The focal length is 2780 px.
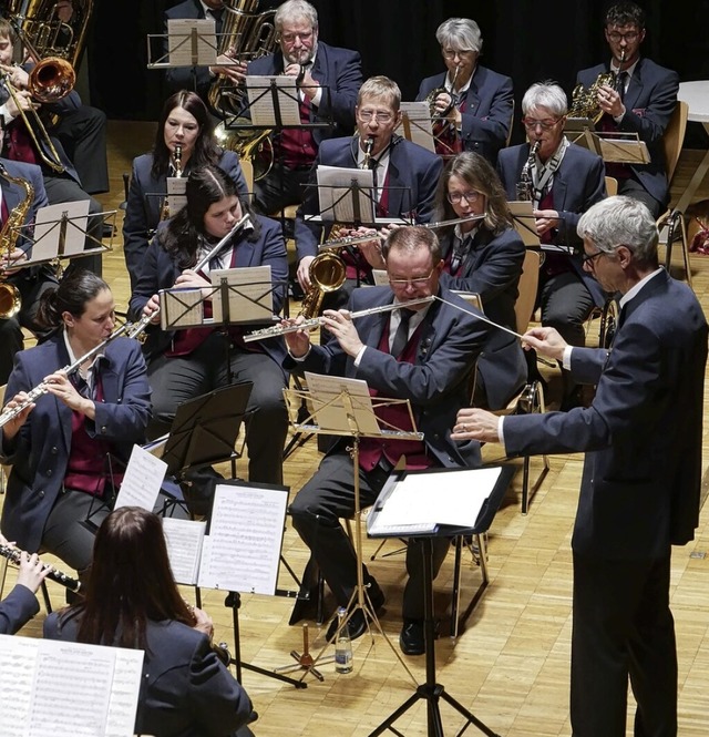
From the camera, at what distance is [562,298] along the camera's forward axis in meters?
12.3

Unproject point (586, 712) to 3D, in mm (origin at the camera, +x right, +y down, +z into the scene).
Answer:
(617, 912, 7379)

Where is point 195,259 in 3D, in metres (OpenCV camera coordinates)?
(-0.63, -0.43, 10.98)

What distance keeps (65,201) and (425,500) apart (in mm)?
7396

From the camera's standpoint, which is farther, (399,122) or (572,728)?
(399,122)

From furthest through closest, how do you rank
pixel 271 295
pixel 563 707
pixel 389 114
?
1. pixel 389 114
2. pixel 271 295
3. pixel 563 707

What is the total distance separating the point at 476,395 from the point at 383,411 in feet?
4.33

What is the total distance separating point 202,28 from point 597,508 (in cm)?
794

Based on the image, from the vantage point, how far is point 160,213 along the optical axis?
40.6 ft

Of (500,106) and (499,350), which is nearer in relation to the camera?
(499,350)

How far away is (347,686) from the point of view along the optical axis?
8844mm

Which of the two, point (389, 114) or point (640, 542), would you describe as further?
point (389, 114)

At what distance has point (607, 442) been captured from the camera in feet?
22.5

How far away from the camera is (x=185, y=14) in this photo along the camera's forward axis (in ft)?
51.6

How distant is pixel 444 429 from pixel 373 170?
9.84ft

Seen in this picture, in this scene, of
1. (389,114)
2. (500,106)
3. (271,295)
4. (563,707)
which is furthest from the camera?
(500,106)

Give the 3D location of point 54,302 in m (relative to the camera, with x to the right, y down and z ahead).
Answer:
(-1.01, -0.22, 9.34)

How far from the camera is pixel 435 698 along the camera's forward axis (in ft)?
25.1

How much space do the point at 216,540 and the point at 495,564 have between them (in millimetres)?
2677

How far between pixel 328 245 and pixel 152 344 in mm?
856

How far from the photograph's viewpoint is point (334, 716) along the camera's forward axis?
335 inches

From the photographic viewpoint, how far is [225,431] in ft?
29.4

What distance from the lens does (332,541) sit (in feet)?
30.4
